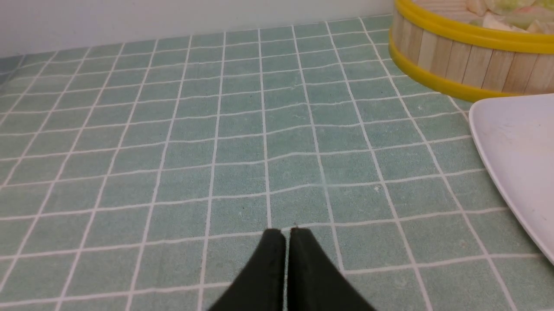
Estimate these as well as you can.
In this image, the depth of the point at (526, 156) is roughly 31.6 centimeters.
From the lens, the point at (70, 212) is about 31.6 centimeters away.
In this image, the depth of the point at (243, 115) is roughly 40.0 centimeters.
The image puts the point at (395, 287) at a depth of 24.7 centimeters.
